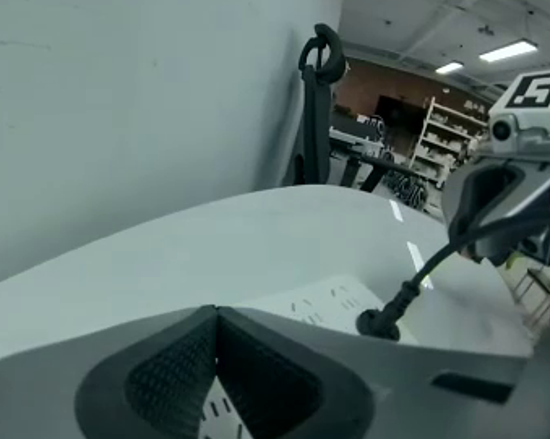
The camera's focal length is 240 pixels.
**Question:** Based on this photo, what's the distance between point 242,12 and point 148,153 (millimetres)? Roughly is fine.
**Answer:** ~327 mm

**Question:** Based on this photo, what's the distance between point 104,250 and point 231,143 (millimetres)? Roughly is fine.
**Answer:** ~391 mm

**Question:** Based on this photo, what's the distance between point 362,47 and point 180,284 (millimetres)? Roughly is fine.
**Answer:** ~5880 mm

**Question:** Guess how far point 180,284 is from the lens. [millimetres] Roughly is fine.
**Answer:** ~212 mm

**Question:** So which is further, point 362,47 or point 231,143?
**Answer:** Point 362,47

